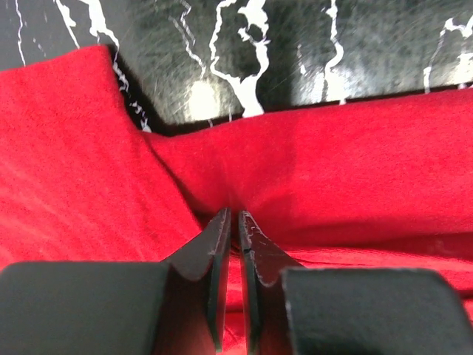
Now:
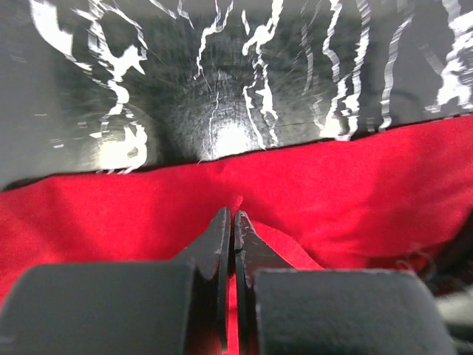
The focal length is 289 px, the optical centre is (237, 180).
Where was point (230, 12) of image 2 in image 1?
out of view
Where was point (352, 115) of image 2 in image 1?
[261, 39]
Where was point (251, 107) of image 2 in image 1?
[73, 25]
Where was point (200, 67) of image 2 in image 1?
out of view
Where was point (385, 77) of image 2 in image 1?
out of view
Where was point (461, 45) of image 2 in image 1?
out of view
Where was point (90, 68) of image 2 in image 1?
out of view
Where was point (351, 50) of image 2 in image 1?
out of view
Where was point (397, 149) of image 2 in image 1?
[356, 111]
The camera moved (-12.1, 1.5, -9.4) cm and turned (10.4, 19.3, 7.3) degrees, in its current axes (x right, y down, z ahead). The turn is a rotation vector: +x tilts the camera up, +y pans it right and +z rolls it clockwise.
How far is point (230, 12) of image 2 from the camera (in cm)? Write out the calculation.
Same point in image 1: out of view, so can't triangulate
Depth by eye ≈ 17.1 cm
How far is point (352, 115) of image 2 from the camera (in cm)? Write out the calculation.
Same point in image 1: (261, 39)
Lens distortion: small
Without the rotation = (261, 39) rotated by (-10.4, -19.3, -7.3) degrees = (149, 100)
Parallax in x = 149 - 352 = -203 px
Pixels from centre = 149 - 237 = -88 px
Depth = (focal length * move right - pixels from centre * move ahead) / parallax = (289 * (-12.1) - (-88) * (-9.4)) / (-203) = (-3496.9 - 827.2) / (-203) = -4324.1 / (-203) = 21.3 cm
